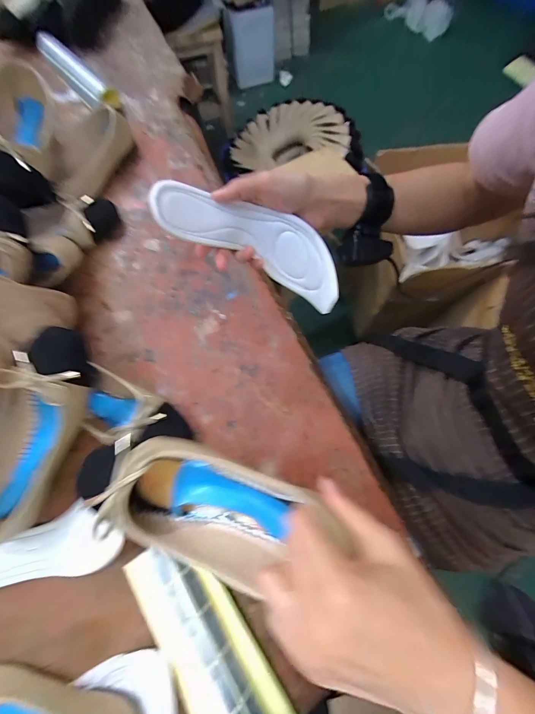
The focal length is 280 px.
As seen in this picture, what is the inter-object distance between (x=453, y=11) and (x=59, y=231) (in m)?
2.554

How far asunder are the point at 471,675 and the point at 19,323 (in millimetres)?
478

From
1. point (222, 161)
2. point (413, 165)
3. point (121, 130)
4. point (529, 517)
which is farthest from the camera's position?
point (222, 161)

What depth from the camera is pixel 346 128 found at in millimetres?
1064

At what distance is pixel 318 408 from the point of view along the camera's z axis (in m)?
0.392

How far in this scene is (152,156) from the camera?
0.560 metres

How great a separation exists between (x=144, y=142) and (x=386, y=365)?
627 mm

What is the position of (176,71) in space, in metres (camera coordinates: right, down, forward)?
(-0.199, -0.626, 0.623)

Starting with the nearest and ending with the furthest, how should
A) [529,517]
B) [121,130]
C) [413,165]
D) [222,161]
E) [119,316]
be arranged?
[529,517] < [119,316] < [121,130] < [413,165] < [222,161]

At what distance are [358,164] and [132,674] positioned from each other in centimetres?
148.2

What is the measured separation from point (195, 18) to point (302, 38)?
2.986 ft

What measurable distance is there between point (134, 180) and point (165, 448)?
51.9 centimetres

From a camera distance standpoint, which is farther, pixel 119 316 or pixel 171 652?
pixel 119 316

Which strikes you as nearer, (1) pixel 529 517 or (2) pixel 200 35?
(1) pixel 529 517

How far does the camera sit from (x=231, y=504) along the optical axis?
250mm

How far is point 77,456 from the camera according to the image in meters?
0.372

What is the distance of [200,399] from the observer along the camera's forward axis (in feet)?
1.308

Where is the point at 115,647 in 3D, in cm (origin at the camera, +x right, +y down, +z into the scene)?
(-16.5, 31.5, 30.9)

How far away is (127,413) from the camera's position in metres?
0.387

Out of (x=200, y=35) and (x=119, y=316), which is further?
(x=200, y=35)

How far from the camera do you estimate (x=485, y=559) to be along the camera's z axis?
1.235 ft

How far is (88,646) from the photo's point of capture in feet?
1.019

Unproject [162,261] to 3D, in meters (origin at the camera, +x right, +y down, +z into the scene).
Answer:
(-0.174, -0.159, 0.472)
